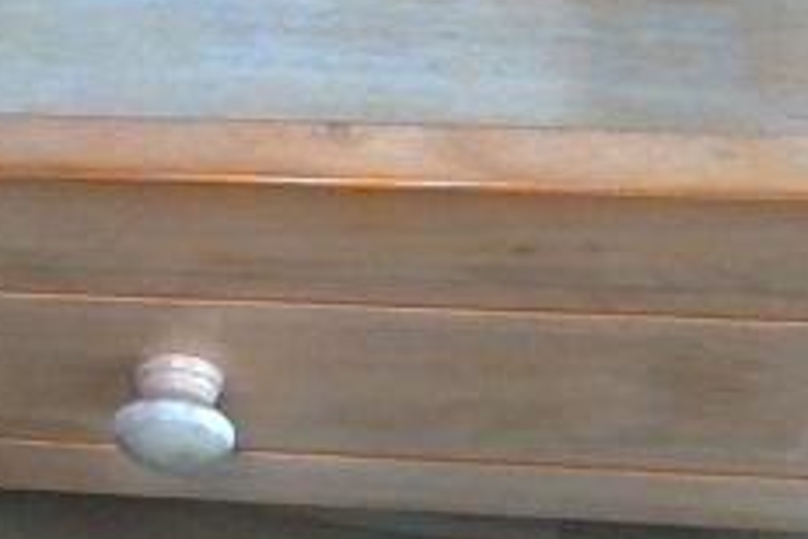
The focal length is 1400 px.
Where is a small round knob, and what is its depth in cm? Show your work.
Location: (173, 411)
Edge pixels: (159, 360), (182, 473)
Size in pixels = √((182 - 159)² + (473 - 360)²) = 115 px
Physical size ≈ 2.3 cm
Distance = focal length × physical size / size in pixels = 1400 × 2.3 / 115 = 28.0 cm
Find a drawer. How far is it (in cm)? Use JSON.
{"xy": [236, 162], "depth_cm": 23.5}
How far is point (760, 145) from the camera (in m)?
0.227
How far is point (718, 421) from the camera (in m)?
0.289
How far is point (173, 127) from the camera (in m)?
0.238
